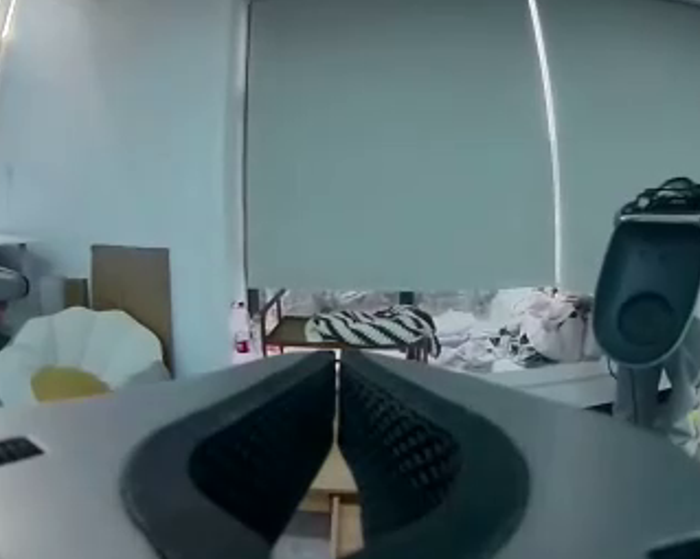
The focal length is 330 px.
lens-to-spot at 378,51 distance (m): 1.47
depth of the spot at 273,137 (m): 1.65
the spot at 376,84 distance from lens (m): 1.51
the spot at 187,189 depth estimate (m): 1.58
